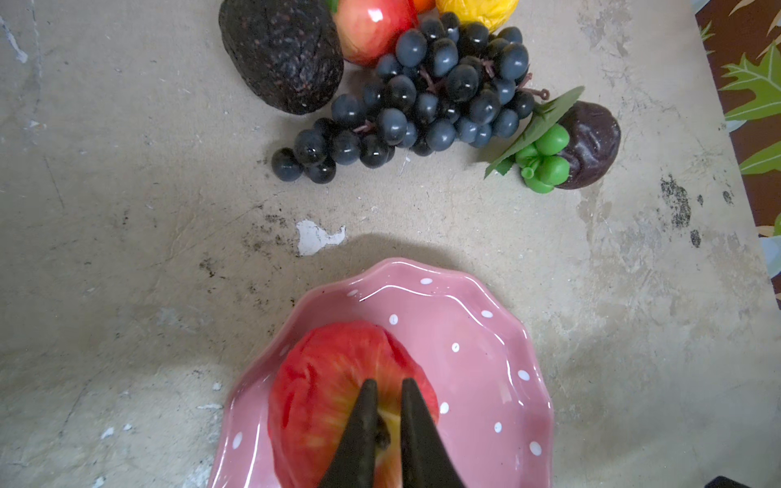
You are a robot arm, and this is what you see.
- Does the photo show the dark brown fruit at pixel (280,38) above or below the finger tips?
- In the photo, the dark brown fruit at pixel (280,38) is above the finger tips.
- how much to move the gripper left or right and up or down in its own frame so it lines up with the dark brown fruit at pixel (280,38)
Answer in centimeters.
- Aligning the claw with the dark brown fruit at pixel (280,38) in the gripper's frame takes 5 centimeters to the left and 11 centimeters up.
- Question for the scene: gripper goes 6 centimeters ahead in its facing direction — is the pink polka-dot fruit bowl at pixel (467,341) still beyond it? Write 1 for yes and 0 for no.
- 1
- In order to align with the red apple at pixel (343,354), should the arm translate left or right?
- My answer: left.
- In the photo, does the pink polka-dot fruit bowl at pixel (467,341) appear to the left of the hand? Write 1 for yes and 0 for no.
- 0
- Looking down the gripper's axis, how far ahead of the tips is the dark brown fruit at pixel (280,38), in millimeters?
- Still 90 millimeters.
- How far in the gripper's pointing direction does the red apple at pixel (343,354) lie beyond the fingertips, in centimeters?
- About 1 centimeter.
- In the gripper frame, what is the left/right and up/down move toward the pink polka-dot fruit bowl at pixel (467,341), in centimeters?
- Shift 5 centimeters to the right and 5 centimeters down.
